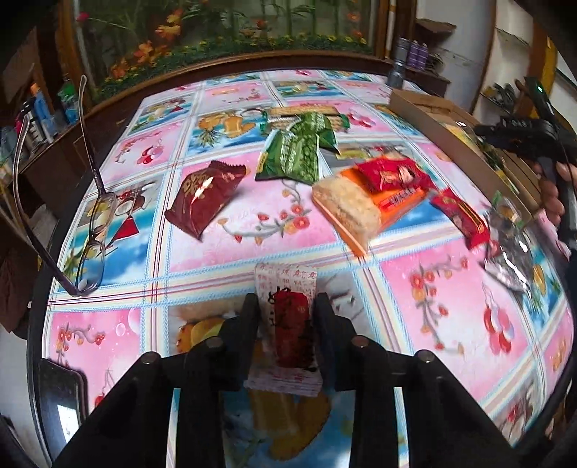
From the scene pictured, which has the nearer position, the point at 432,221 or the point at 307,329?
the point at 307,329

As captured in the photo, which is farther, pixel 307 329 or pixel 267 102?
pixel 267 102

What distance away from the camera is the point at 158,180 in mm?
203

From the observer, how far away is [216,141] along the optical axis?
240 millimetres

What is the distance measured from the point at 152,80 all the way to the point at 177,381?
129.4cm

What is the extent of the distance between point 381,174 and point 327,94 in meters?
0.30

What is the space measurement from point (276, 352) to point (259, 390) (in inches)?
1.04

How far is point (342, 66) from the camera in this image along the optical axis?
99.5 centimetres

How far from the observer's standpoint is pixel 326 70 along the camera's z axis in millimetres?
453

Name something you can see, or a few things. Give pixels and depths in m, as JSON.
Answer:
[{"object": "orange wafer pack", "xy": [364, 205], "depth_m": 0.149}, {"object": "maroon packet", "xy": [207, 196], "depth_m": 0.150}]

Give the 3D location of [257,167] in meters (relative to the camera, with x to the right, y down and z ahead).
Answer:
(-0.026, -0.067, 0.189)

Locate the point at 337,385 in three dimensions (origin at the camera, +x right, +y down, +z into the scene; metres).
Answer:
(0.017, 0.050, 0.064)

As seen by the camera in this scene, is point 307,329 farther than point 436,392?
Yes

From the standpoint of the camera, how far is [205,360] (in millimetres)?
68

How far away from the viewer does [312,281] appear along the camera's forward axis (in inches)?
4.61

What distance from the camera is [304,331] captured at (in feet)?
0.34

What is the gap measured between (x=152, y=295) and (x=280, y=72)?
1.772ft

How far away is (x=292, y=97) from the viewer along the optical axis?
1.067 feet
